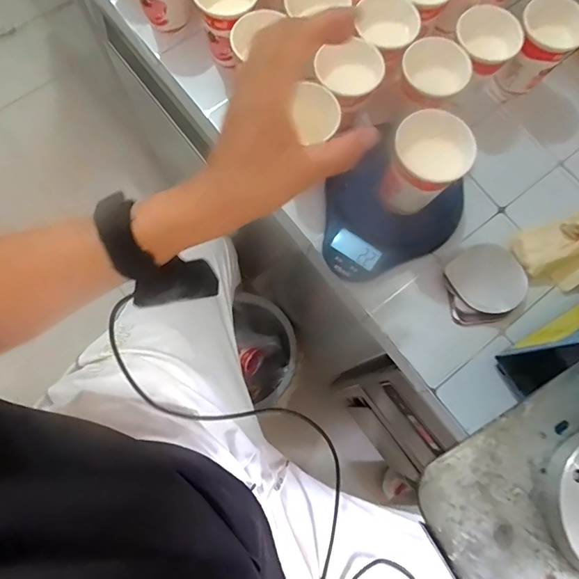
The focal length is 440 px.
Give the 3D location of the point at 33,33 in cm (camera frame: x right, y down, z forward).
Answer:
(-87.7, -88.0, 150.0)

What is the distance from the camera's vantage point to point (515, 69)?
0.499 metres

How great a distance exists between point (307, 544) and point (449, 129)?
480mm

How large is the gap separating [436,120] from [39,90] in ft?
5.128

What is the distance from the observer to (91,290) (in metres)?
0.343

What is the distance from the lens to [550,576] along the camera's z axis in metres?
0.286

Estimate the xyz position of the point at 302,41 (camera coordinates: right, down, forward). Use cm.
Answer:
(0.8, -15.4, 27.1)

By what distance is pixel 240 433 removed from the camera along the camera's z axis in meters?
0.548

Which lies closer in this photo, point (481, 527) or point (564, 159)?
point (481, 527)

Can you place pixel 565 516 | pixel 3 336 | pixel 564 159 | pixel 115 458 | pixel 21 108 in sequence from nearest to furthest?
pixel 115 458 → pixel 565 516 → pixel 3 336 → pixel 564 159 → pixel 21 108

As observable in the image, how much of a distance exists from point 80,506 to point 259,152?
21.9 centimetres

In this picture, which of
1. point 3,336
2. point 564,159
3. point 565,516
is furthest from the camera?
point 564,159

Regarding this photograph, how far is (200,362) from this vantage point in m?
0.571

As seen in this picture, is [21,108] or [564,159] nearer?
[564,159]

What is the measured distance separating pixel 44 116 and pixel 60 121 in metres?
0.052

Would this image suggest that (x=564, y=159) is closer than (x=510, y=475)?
No

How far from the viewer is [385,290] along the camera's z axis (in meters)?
0.462

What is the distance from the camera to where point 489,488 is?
11.66 inches

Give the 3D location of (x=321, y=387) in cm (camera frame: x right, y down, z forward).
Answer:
(7.3, 22.3, 99.0)

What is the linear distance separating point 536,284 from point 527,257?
3.4cm

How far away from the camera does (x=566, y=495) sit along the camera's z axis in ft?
0.921

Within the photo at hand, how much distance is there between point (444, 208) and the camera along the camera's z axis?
465mm

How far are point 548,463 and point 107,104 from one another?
5.657ft
